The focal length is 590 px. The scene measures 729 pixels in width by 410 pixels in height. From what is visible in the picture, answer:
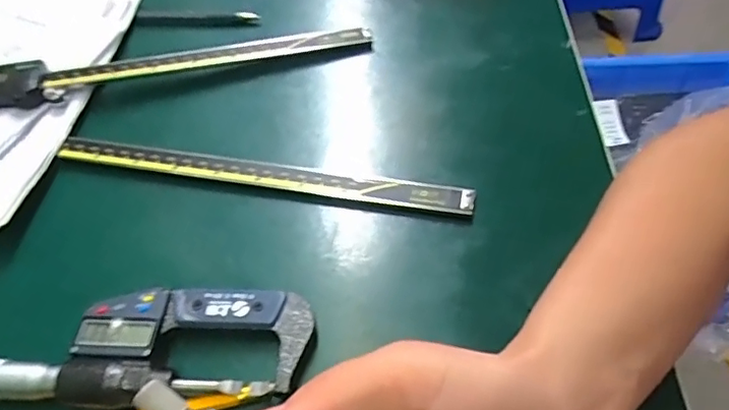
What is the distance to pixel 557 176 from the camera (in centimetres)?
33.2

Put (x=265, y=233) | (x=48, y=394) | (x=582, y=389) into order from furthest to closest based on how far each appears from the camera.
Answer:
1. (x=265, y=233)
2. (x=48, y=394)
3. (x=582, y=389)

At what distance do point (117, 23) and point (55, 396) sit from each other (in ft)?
0.824

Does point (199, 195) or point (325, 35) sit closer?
point (199, 195)

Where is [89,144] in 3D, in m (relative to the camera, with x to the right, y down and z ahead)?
(-0.165, -0.036, 0.355)

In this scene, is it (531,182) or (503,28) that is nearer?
(531,182)

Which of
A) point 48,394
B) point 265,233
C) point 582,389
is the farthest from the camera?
point 265,233

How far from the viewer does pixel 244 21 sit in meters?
0.411

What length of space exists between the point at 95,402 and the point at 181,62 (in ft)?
0.704

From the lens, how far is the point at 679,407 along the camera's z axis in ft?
0.857

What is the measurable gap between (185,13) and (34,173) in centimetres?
15.8

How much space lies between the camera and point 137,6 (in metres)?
0.413

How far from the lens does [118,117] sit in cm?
37.7

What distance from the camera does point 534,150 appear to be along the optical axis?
34.8 cm

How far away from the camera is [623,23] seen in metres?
1.402

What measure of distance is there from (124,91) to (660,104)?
742 millimetres

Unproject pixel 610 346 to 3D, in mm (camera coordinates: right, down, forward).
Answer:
(85, 49, 205)

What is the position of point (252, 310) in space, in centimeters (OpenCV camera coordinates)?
(-5.4, 5.1, 28.5)

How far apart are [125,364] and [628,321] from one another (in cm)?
21.4

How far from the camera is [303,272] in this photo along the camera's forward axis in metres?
0.308

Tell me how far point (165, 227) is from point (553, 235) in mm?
211

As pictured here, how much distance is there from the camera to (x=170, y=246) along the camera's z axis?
1.063 ft

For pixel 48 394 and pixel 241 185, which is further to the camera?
pixel 241 185
